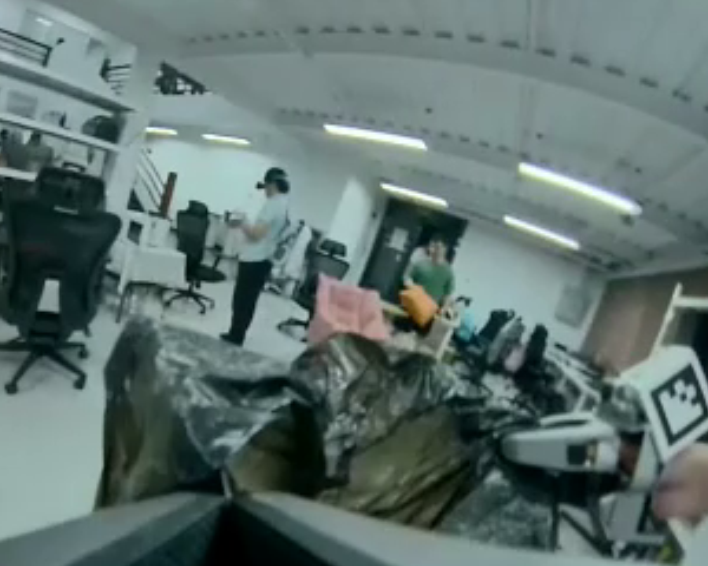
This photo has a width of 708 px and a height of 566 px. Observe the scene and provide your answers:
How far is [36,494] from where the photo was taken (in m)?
0.78

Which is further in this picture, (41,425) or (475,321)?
(475,321)

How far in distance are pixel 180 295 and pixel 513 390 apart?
15.642 feet

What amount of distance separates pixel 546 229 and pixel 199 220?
5.44 metres

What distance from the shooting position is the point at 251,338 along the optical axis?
3543 millimetres

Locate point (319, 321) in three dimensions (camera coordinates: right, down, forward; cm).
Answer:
(-28.1, 33.0, 306.2)

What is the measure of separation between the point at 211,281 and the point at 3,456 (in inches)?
118.04

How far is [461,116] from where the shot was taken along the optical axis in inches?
163.49

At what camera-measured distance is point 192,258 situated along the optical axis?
3.66m

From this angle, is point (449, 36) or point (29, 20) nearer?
point (449, 36)

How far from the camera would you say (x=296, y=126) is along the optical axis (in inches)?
211.98

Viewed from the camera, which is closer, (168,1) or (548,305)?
(168,1)

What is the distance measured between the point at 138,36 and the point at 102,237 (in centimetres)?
318.2

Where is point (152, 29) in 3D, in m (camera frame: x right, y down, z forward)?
(-1.933, -2.887, 3.062)

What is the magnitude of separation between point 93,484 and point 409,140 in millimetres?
4343

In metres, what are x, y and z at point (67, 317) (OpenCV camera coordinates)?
(-1.316, 0.141, 1.288)

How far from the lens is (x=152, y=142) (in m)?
6.00

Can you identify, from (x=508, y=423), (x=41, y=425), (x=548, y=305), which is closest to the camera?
(x=508, y=423)

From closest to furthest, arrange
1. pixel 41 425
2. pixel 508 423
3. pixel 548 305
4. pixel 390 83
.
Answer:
pixel 508 423 → pixel 41 425 → pixel 390 83 → pixel 548 305

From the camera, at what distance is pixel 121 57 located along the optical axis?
7.04 metres

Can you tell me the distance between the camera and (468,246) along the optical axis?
6546 millimetres

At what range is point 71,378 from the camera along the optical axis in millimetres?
1501

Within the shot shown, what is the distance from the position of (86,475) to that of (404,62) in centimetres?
398.9
